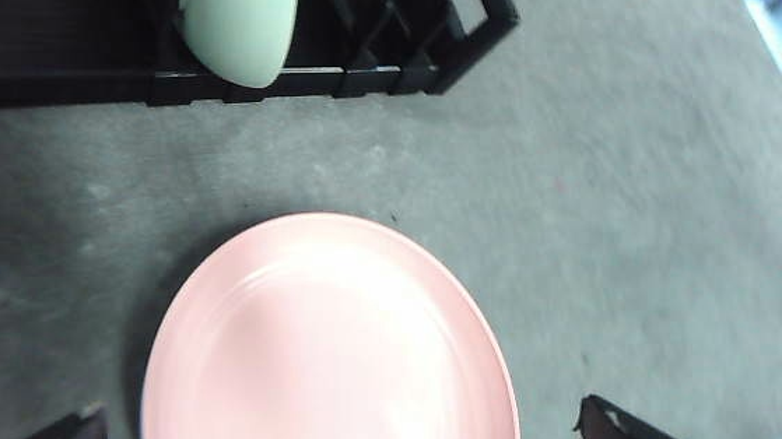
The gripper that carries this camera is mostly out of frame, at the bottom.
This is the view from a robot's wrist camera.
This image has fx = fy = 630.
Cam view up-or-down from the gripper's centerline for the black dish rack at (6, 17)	up
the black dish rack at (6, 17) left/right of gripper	left
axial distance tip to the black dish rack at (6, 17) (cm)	22.8
